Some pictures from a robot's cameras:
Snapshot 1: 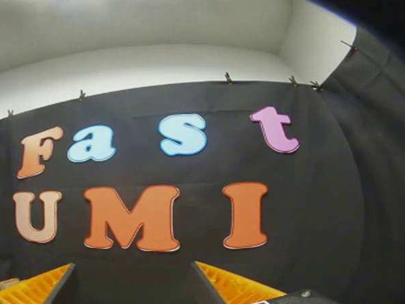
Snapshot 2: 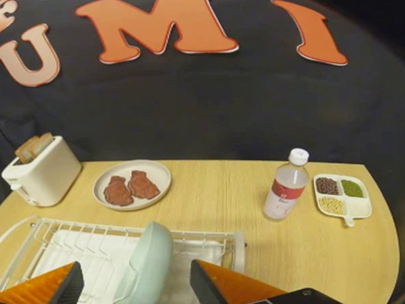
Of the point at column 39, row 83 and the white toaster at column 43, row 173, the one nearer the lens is the white toaster at column 43, row 173.
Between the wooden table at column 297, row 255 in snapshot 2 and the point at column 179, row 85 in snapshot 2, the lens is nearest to the wooden table at column 297, row 255 in snapshot 2.
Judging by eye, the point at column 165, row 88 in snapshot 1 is 94.0 centimeters from the camera.
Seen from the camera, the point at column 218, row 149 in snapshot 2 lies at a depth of 62.1 centimeters.
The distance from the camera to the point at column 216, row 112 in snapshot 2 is 55.8 centimeters.
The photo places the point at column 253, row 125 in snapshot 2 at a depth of 57.0 centimeters.
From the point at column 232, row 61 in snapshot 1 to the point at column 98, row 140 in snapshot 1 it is 144.5 centimeters.
